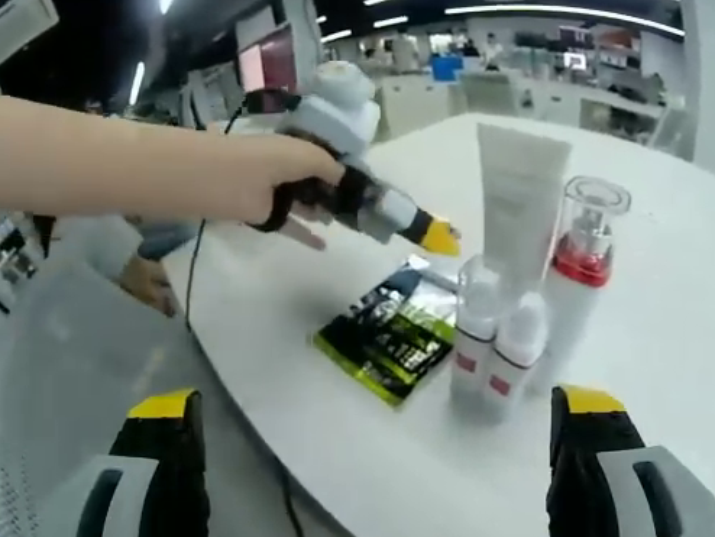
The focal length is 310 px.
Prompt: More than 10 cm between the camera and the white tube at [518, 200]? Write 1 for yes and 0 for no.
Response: 1

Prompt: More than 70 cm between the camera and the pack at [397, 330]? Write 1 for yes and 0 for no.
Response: 0

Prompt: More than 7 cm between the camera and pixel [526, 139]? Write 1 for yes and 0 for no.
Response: 1

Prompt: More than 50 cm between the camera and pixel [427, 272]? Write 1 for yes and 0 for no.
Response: 0

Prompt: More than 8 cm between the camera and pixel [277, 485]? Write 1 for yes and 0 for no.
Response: 1

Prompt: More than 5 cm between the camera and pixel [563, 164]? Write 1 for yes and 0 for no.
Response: 1

